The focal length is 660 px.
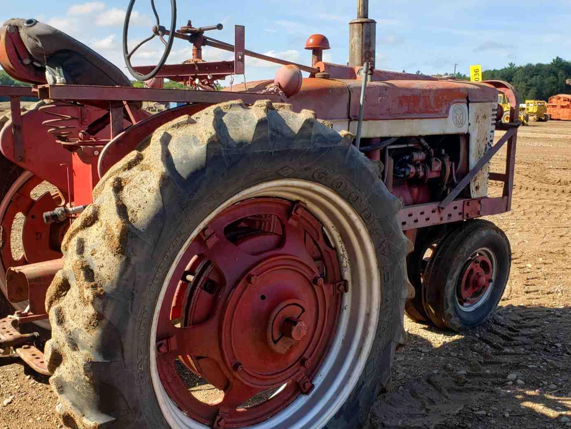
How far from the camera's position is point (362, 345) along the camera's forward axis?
9.42 ft

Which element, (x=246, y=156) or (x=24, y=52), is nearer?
(x=246, y=156)

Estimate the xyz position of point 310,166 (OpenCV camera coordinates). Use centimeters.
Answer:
(9, -18, 247)

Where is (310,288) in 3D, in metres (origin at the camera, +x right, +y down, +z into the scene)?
(0.11, 0.32, 2.81)

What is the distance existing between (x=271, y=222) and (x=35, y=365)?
1114 millimetres

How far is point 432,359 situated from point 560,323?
119cm

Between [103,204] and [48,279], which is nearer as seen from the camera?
[103,204]

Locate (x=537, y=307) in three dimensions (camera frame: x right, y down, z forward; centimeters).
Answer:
(196, 72, 511)

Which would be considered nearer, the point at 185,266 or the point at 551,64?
the point at 185,266

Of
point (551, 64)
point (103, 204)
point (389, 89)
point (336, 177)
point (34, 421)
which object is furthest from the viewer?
point (551, 64)

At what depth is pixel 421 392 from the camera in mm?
3690

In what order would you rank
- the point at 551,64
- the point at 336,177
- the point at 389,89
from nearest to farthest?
1. the point at 336,177
2. the point at 389,89
3. the point at 551,64

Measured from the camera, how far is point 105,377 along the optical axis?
1966 millimetres

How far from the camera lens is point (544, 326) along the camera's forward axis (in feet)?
15.4

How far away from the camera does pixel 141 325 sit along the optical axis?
6.72 ft

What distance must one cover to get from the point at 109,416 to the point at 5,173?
1865 mm

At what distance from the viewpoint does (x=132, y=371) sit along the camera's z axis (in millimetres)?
2034

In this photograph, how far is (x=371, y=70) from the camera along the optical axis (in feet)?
12.2

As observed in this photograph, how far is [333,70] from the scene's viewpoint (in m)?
4.09

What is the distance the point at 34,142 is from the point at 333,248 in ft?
5.08

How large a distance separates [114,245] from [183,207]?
0.25m

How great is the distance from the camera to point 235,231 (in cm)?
277

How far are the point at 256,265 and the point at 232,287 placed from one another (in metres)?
0.13
